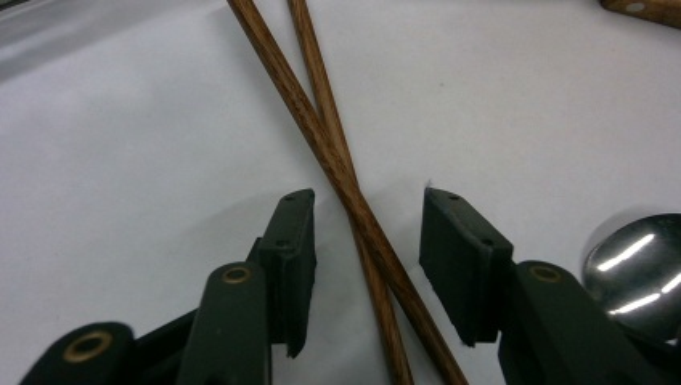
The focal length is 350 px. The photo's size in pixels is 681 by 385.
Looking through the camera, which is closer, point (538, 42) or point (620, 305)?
point (620, 305)

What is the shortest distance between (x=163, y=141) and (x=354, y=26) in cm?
8.3

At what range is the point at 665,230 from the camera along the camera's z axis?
12.1 cm

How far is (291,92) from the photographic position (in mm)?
124

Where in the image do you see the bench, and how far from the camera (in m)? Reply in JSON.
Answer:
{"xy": [121, 161], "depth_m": 0.114}

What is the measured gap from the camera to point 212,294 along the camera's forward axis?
0.195 feet

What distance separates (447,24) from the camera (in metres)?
0.14

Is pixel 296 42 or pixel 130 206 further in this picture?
pixel 296 42

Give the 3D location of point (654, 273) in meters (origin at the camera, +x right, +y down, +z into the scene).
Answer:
(0.107, 0.028, 0.118)

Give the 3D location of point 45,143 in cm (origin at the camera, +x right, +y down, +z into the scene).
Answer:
(-9.6, -1.6, 11.3)

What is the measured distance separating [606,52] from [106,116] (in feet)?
0.63

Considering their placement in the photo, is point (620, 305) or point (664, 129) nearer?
point (620, 305)

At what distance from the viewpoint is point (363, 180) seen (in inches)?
4.69

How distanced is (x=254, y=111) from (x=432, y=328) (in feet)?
0.30

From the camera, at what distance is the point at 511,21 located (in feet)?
0.47

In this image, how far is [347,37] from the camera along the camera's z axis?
5.26 inches

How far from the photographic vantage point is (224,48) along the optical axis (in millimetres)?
128

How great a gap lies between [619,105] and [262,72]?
5.46 inches
